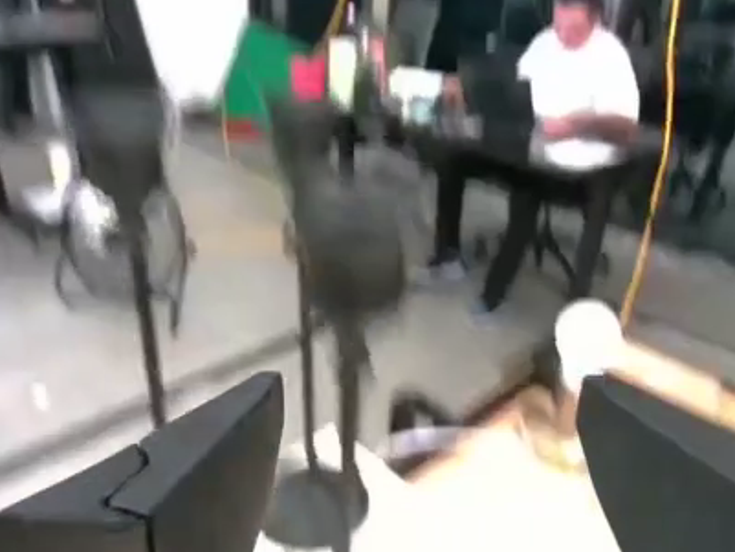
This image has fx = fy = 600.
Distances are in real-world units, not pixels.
How much is the distance from pixel (x=26, y=46) to pixel (x=250, y=264)?
137 cm
Guess how far pixel (x=206, y=323) is from the lens.
234 cm
Tell me how far into the scene pixel (x=314, y=120) sits, measured from the camera.
23 cm
How far does the camera sit from pixel (x=640, y=299)?
289 cm
Ranking pixel (x=462, y=81) and pixel (x=250, y=264) by distance from the camera, which comes out farther?
pixel (x=250, y=264)
What's the range from the camera to pixel (x=675, y=422)?
8 cm
How much distance separates the camera from pixel (x=26, y=46)?
265 cm
How distant is pixel (x=675, y=422) from pixel (x=462, y=81)?
252 cm
